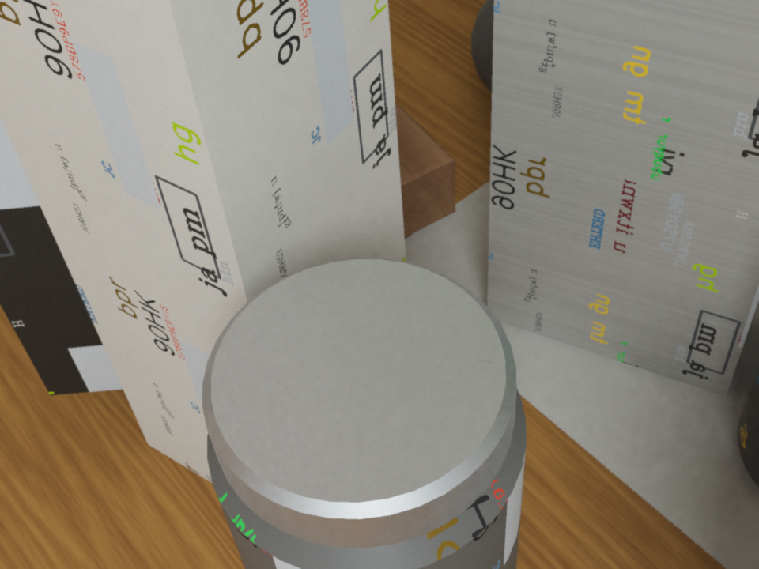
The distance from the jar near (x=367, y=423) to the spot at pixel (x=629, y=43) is 0.141 m.
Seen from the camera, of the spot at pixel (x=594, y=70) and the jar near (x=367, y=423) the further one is the spot at pixel (x=594, y=70).
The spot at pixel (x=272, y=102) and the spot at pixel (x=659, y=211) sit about 0.142 m from each other.
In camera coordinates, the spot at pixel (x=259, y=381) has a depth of 0.192 m.
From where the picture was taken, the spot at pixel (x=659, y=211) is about 0.309 m away.
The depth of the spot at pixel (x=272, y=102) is 0.216 m.
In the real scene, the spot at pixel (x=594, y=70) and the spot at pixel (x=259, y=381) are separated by 0.143 m, point to point.
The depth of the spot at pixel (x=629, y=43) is 0.271 m.
